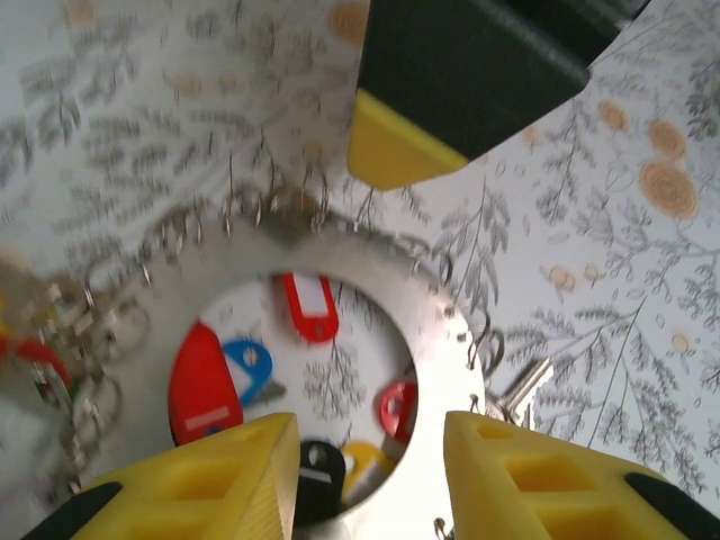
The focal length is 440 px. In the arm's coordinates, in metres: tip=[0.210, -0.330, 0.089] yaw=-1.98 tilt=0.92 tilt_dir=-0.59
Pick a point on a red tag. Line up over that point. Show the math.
Red tag: pixel (313, 312)
Going straight down, the gripper lands at: (329, 450)
Offset right in the image ~ -0.008 m
Offset up in the image ~ 0.050 m
Image right, in the arm's axes = (cos(yaw), sin(yaw)) = (cos(-1.98), sin(-1.98)) = (-0.398, -0.917)
Image up, in the arm's axes = (-sin(yaw), cos(yaw)) = (0.917, -0.398)
Move = offset right * image right + offset up * image up = -0.008 * (-0.398, -0.917) + 0.050 * (0.917, -0.398) = (0.049, -0.013) m
New position = tip + move = (0.210, -0.330) + (0.049, -0.013) = (0.259, -0.343) m
Length of the move = sqrt(0.049**2 + (-0.013)**2) = 0.051 m
Lined up to begin with (within 0.02 m)? 0.051 >= 0.02, so no
